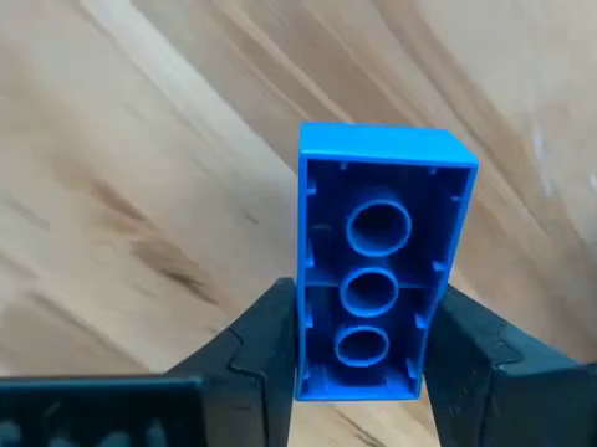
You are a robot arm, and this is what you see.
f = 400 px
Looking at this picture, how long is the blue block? roughly 2.6 inches
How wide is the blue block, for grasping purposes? roughly 1.2 inches
